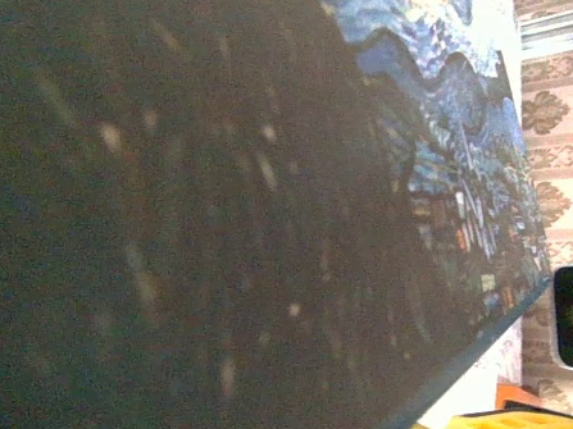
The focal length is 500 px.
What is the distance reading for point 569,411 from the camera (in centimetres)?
63.6

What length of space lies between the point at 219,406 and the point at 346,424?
1.9 centimetres

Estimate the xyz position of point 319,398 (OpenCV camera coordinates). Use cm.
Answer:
(0.4, 2.0, 5.3)

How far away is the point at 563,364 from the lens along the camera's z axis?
19.8 centimetres

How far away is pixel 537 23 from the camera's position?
2.478 ft

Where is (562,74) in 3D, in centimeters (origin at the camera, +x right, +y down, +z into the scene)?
(41.0, -20.8, 75.6)

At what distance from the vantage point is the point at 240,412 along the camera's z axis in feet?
0.147

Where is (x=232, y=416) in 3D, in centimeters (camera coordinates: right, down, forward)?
(-0.5, 1.8, 4.4)

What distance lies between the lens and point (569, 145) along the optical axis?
728 millimetres

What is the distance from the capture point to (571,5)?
724mm

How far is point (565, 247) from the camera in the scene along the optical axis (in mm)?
696

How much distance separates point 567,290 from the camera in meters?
0.199

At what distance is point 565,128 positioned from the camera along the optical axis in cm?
73.6
